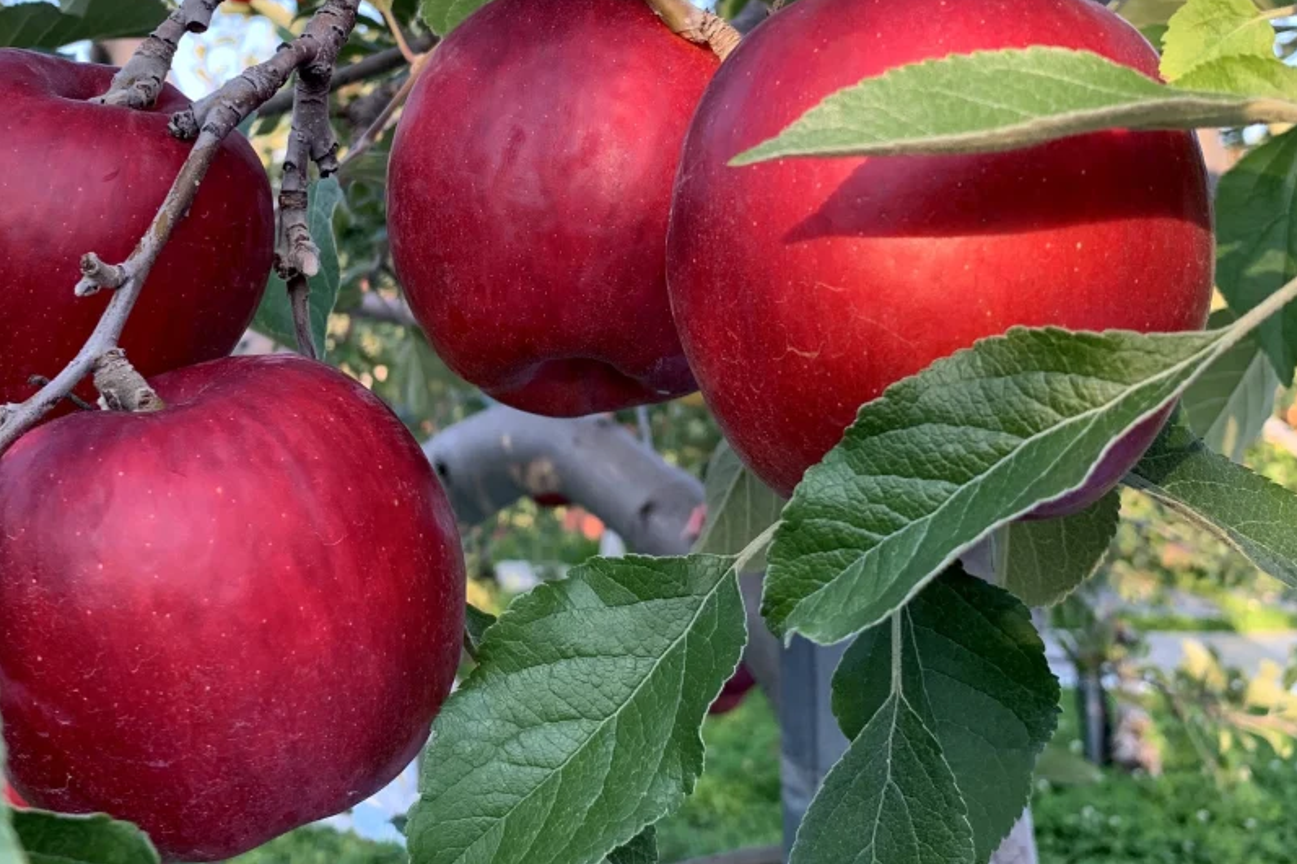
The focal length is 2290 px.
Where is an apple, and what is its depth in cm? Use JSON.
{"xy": [915, 222], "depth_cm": 36.4}
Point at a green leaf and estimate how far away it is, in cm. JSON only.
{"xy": [1004, 106], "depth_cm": 31.2}
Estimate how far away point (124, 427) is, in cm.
39.6
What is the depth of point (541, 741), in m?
0.374
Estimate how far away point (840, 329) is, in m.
0.370
